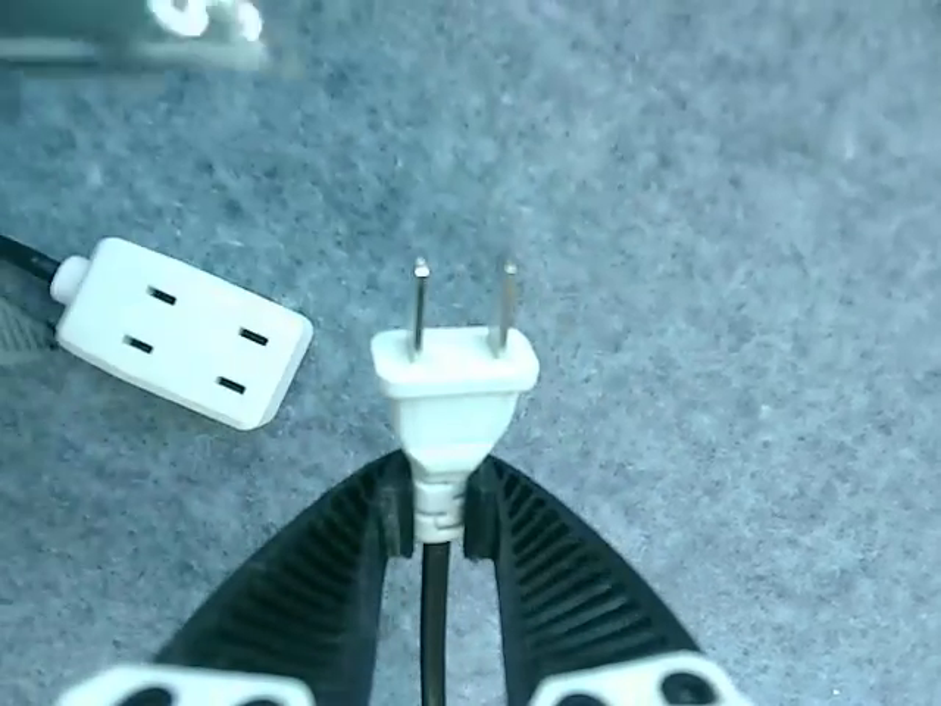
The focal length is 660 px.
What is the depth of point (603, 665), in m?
0.080
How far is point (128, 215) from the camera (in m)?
0.160
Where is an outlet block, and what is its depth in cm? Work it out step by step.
Position in the image: (184, 333)
Edges: (73, 286), (290, 381)
Size in pixels = sqrt((290 - 73)^2 + (381 - 286)^2) = 237 px
Physical size: about 5.1 cm
Depth = focal length * physical size / size in pixels = 660 * 5.1 / 237 = 14.2 cm
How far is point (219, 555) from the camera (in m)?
0.180
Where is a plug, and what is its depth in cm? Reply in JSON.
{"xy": [449, 375], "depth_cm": 10.4}
